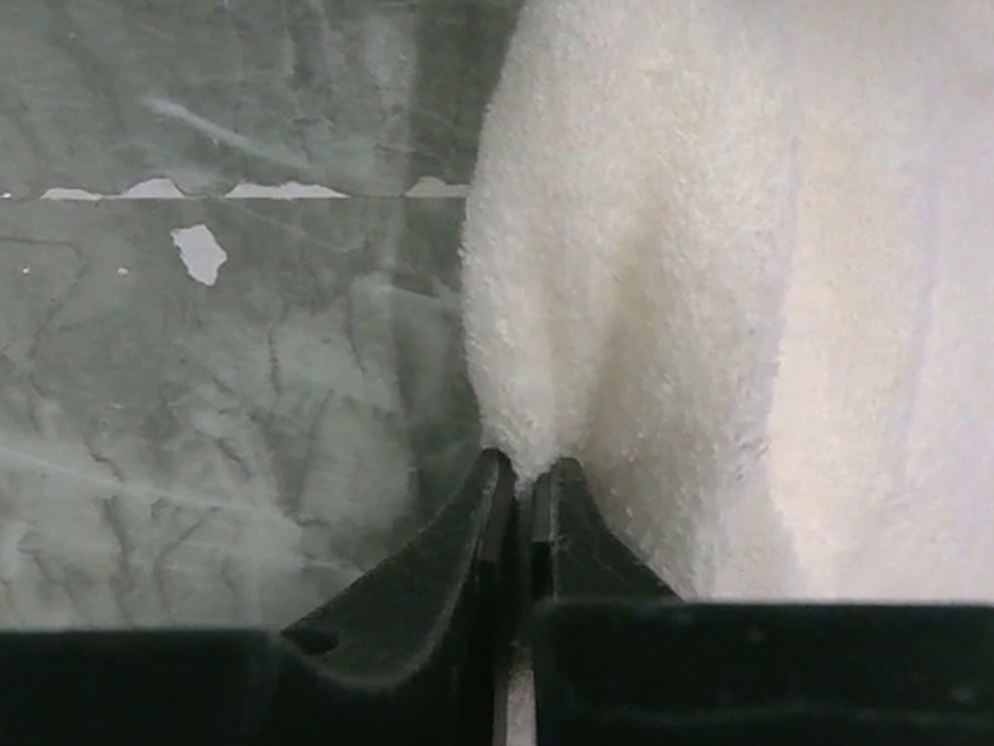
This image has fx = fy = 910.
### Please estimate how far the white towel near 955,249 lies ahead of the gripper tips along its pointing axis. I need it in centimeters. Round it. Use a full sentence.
Looking down the gripper's axis, the fingertips are behind the white towel near 955,249 by 6 centimeters.

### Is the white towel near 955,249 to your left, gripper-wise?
no

